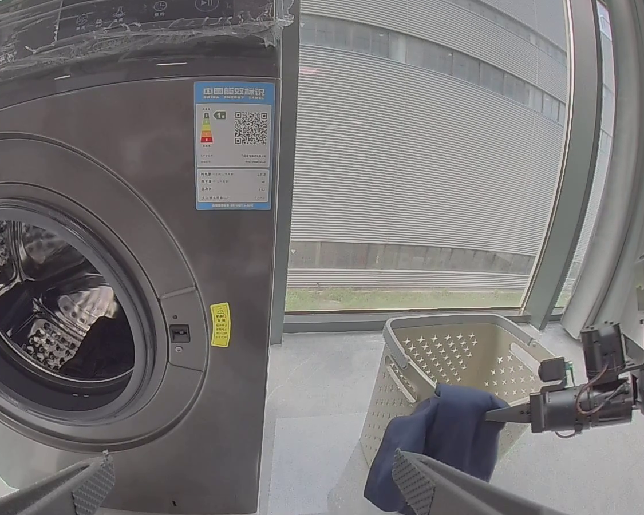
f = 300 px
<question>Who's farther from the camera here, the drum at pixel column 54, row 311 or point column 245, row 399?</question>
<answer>The drum at pixel column 54, row 311, it's more distant.</answer>
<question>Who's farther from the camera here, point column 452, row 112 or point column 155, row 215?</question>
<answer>Point column 452, row 112, it's more distant.</answer>
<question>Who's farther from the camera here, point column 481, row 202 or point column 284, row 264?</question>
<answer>Point column 481, row 202, it's more distant.</answer>
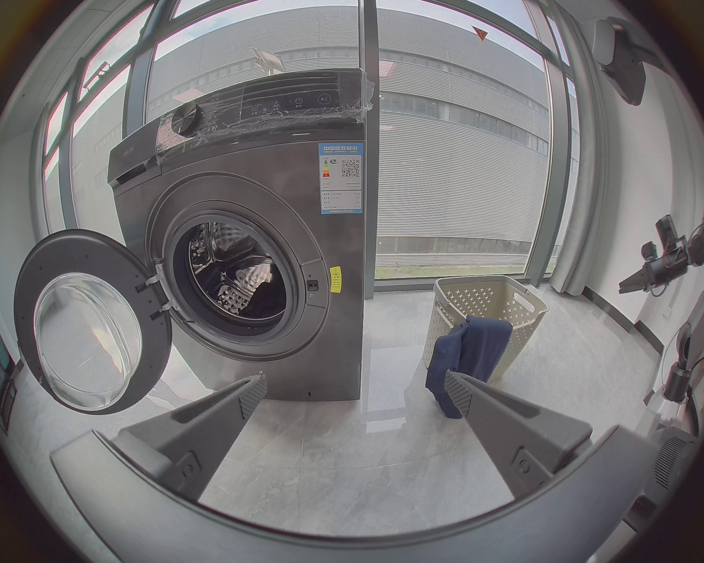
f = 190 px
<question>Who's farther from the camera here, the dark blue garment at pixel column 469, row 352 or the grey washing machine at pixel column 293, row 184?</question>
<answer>The dark blue garment, it's more distant.</answer>
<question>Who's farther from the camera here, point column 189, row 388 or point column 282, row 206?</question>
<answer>Point column 189, row 388, it's more distant.</answer>
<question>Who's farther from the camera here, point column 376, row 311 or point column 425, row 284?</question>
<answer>Point column 425, row 284, it's more distant.</answer>
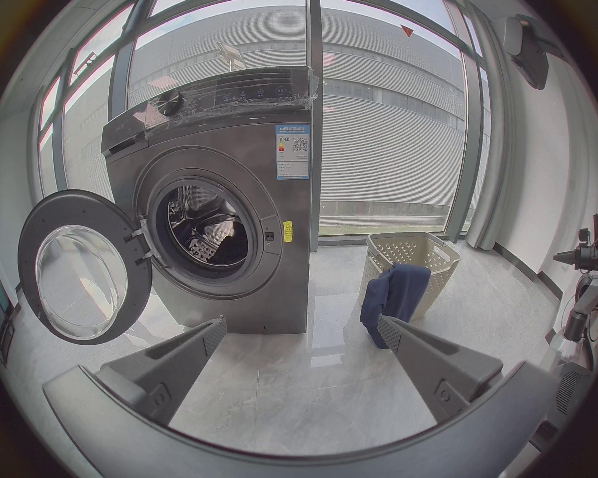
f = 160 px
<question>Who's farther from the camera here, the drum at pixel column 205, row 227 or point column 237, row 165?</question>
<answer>The drum at pixel column 205, row 227, it's more distant.</answer>
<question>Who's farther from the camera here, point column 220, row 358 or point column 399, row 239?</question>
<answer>Point column 399, row 239, it's more distant.</answer>
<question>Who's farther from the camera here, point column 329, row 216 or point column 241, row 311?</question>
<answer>Point column 329, row 216, it's more distant.</answer>
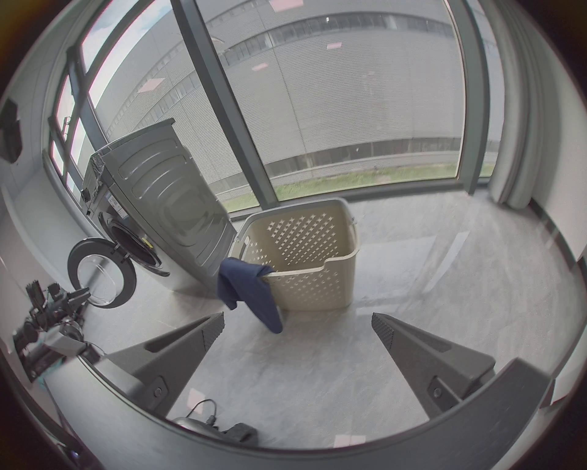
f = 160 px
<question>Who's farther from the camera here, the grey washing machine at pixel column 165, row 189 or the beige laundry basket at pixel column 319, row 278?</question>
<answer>The grey washing machine, it's more distant.</answer>
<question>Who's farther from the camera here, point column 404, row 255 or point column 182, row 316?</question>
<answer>Point column 182, row 316, it's more distant.</answer>
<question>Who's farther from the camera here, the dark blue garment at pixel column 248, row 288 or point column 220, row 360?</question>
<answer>Point column 220, row 360, it's more distant.</answer>
